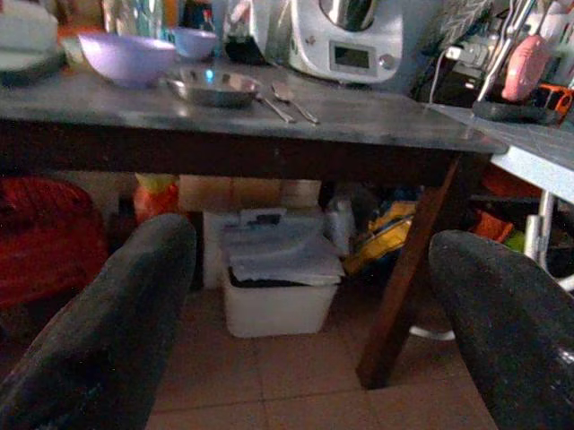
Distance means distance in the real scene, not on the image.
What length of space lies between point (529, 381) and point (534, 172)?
2.090 feet

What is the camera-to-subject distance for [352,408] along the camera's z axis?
0.945 meters

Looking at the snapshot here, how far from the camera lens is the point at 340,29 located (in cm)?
91.0

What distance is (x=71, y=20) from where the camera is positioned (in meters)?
0.889

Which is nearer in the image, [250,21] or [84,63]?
[84,63]

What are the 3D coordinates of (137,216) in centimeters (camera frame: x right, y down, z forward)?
(-45.6, 0.6, 109.0)

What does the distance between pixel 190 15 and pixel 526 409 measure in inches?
44.23

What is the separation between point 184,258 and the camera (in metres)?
0.092

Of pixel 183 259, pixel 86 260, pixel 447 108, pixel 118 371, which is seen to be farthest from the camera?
pixel 447 108

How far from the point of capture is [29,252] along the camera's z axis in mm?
662

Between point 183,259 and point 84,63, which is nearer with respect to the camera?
point 183,259

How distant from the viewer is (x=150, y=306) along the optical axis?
0.231ft

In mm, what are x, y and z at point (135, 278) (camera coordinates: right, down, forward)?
(-29, 12, 70)

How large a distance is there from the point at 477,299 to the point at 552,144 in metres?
0.781

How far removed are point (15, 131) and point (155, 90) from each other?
20.6 cm

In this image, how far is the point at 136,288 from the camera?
0.068 meters

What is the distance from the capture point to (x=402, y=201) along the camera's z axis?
106.1cm
